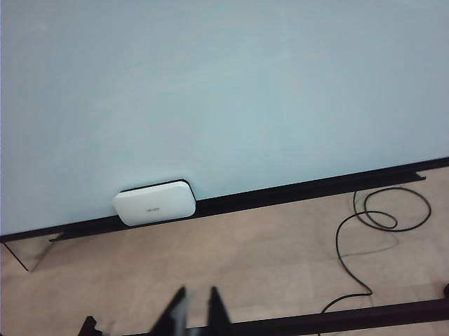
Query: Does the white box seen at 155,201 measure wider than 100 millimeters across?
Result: no
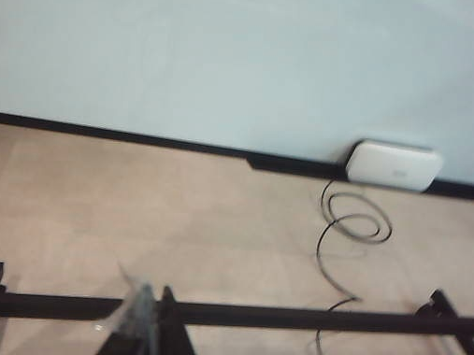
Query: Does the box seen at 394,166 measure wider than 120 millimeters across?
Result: no
